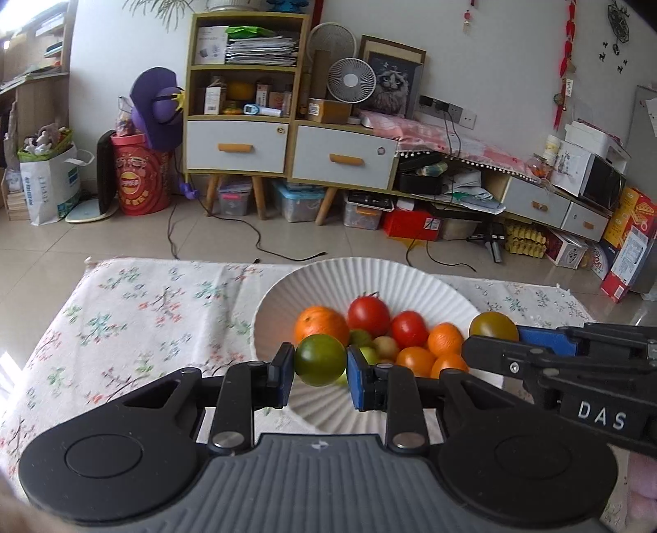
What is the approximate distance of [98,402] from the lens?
0.18 metres

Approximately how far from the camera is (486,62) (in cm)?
99.7

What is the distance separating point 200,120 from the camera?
890 millimetres

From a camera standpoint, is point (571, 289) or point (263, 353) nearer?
point (263, 353)

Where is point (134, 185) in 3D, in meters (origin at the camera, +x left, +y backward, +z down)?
(0.740, -1.021, -0.380)

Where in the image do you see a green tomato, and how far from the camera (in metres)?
(320, 359), 0.141 metres

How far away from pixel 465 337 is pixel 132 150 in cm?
122.4

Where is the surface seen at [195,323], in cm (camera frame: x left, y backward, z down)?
(11.6, -26.9, 4.0)

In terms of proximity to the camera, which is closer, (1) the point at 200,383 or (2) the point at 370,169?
(1) the point at 200,383

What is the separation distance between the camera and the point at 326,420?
178mm

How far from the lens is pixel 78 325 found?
238mm

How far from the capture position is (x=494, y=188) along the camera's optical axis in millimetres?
1154

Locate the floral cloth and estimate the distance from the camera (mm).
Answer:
[144,312], 272 mm

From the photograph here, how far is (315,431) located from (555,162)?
5.969 feet

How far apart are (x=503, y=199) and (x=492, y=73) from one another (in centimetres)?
64.0

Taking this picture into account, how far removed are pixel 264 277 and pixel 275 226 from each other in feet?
2.77

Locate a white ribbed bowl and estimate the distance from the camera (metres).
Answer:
(329, 275), 0.302 metres

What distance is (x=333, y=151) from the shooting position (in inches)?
39.63

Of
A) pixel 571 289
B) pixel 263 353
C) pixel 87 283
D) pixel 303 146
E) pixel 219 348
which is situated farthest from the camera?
pixel 571 289

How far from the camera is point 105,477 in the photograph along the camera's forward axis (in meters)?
0.04
